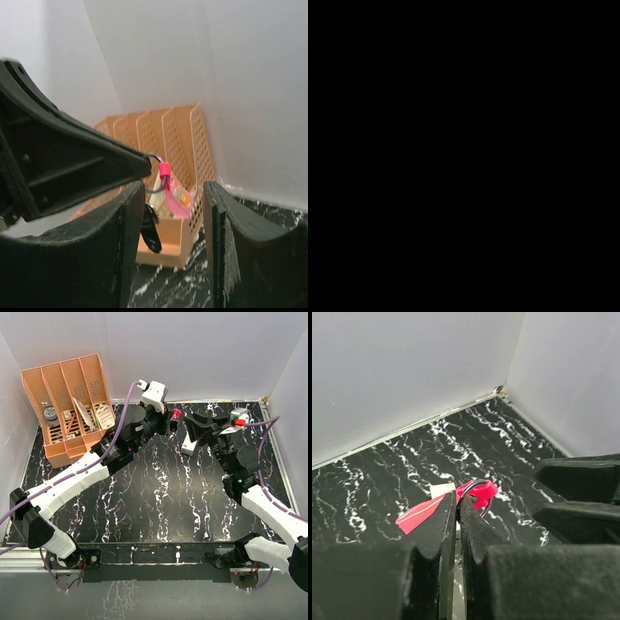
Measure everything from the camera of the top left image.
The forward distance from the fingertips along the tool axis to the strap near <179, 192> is 1.9 centimetres.
